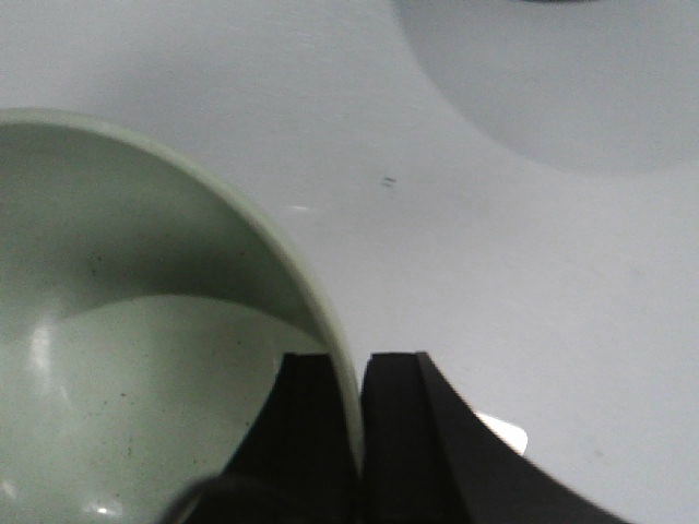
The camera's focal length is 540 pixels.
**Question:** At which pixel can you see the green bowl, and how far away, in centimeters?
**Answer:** (130,360), 16.2 cm

